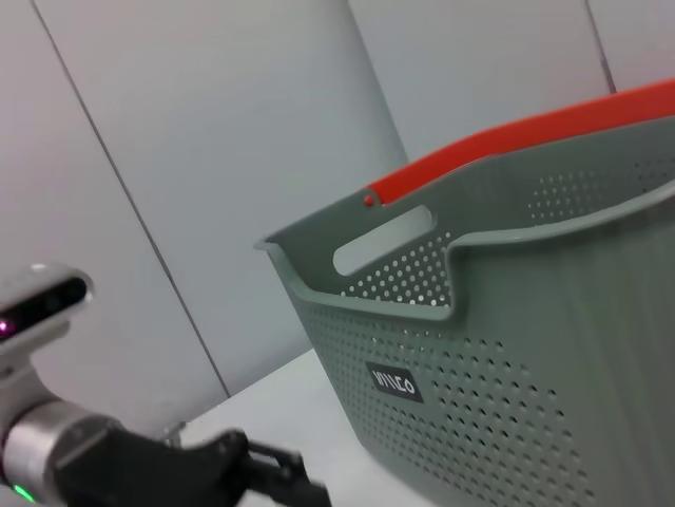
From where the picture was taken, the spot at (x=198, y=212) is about 0.820 m away.
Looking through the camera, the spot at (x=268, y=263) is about 0.860 m away.
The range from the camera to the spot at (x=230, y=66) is 0.816 m.
